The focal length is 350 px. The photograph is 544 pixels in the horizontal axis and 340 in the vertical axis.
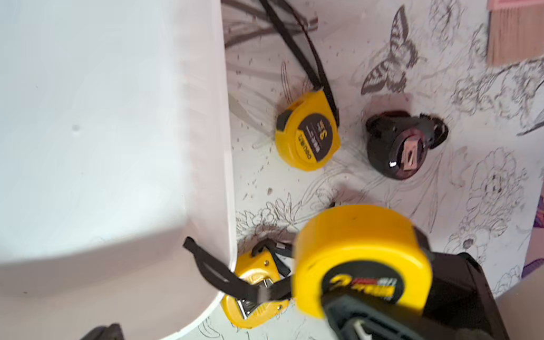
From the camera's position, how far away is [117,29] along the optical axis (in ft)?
0.756

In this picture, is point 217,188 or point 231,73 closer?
point 217,188

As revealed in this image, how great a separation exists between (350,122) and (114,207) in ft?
0.688

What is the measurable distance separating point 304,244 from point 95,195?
16.6 cm

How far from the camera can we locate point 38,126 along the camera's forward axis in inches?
8.91

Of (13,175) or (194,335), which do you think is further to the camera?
(194,335)

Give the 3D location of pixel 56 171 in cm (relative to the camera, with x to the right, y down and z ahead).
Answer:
(-13.6, 0.0, 23.7)

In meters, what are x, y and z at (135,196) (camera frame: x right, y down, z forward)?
(-0.097, 0.017, 0.263)

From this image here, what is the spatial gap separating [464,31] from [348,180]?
0.666 ft

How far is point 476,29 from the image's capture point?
0.373m

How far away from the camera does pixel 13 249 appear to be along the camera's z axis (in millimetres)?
238

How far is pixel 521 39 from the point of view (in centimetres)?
40.0

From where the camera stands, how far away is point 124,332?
0.233m

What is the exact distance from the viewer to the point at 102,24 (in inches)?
8.90

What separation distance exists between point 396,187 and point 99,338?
342 millimetres

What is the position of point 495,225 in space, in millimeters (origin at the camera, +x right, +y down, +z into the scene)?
(321, 74, 490)

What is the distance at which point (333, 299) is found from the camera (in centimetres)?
14.9

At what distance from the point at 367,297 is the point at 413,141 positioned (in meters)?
0.214

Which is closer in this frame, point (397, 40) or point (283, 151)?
point (283, 151)

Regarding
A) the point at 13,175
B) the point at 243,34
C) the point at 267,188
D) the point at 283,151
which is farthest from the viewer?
the point at 267,188

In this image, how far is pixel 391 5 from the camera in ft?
1.039

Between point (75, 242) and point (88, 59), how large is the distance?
0.115 m

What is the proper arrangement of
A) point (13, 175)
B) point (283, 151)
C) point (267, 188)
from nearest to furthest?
point (13, 175)
point (283, 151)
point (267, 188)
